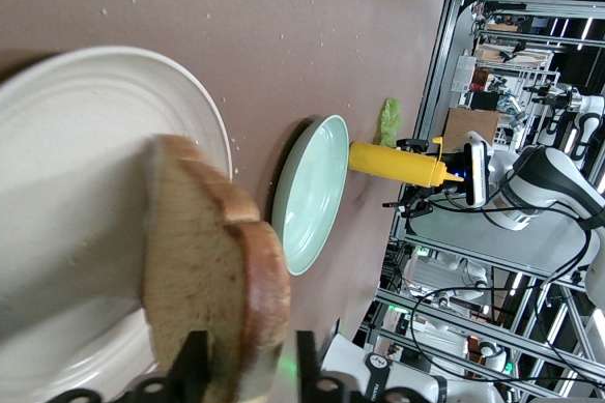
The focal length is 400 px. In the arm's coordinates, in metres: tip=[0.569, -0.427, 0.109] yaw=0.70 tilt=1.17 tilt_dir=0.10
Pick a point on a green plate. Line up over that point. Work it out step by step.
Green plate: pixel (311, 183)
Where the gripper would land: (181, 320)
Offset right in the image ≈ 0.328 m
Offset up in the image ≈ -0.147 m, ignoring height (the point only appears above the landing spot because of the viewpoint)
Image right, in the arm's axes = (cos(yaw), sin(yaw)) = (cos(0.70), sin(0.70)) = (0.765, 0.644)
Image up, in the arm's axes = (-sin(yaw), cos(yaw)) = (-0.644, 0.765)
Move = offset right × image right + offset up × image up = 0.328 × (0.765, 0.644) + (-0.147) × (-0.644, 0.765) = (0.346, 0.099) m
New position = tip + move = (0.569, -0.427) + (0.346, 0.099) = (0.915, -0.328) m
Distance to move = √(0.346² + 0.099²) = 0.360 m
Lined up before moving (within 0.02 m)? 0.360 ≥ 0.02, so no
